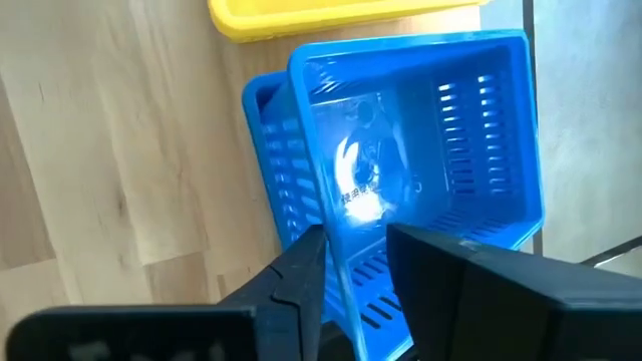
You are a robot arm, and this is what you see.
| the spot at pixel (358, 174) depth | 26.6 cm |
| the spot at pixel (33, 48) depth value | 18.4 cm |
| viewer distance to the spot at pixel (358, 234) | 27.0 cm |
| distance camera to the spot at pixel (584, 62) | 155.5 cm |
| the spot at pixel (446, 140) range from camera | 30.3 cm |
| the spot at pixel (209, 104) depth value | 22.4 cm |
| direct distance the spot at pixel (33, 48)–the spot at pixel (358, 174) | 22.1 cm |
